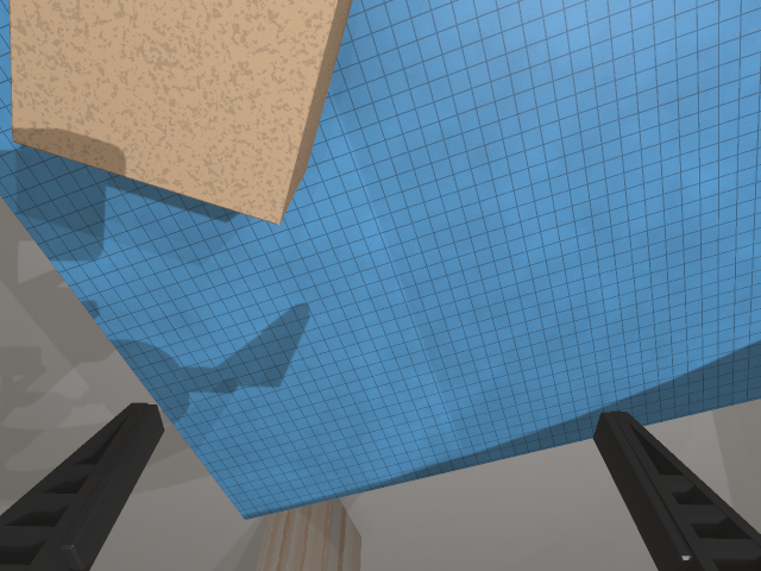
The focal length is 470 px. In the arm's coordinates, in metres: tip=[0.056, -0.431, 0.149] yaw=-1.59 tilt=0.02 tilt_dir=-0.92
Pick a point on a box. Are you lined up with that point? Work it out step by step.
Box: pixel (178, 91)
Where the gripper would land: (377, 181)
Offset right in the picture ~ -0.078 m
Offset up in the picture ~ 0.061 m
Picture right, in the arm's axes = (cos(yaw), sin(yaw)) = (cos(-1.59), sin(-1.59)) = (-0.019, -1.000)
Picture up, in the arm's axes = (-sin(yaw), cos(yaw)) = (1.000, -0.019)
Move = offset right * picture right + offset up * picture up = -0.078 * (-0.019, -1.000) + 0.061 * (1.000, -0.019) = (0.062, 0.077) m
New position = tip + move = (0.056, -0.431) + (0.062, 0.077) = (0.118, -0.354) m
Distance to move = sqrt(0.062**2 + 0.077**2) = 0.099 m
Lined up (within 0.02 m)? 0.099 >= 0.02, so no
